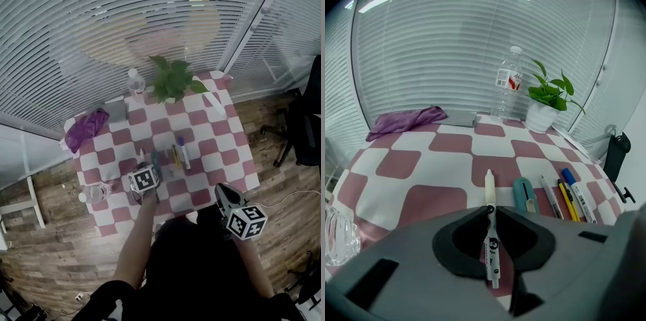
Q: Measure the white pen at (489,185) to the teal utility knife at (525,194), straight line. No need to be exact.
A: 53mm
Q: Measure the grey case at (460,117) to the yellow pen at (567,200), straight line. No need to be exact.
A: 336mm
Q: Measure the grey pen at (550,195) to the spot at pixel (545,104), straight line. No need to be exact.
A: 242mm
